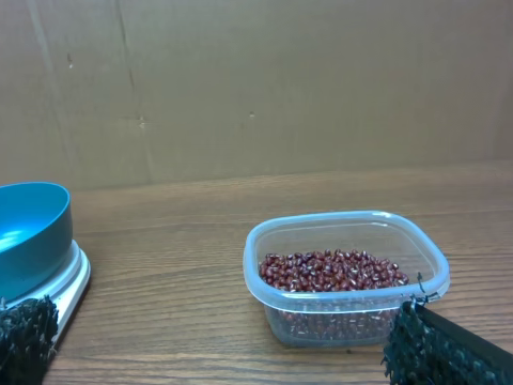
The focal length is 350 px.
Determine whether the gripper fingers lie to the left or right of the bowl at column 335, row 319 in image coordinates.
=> Left
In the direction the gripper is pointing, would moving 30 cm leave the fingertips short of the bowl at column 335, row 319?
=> No
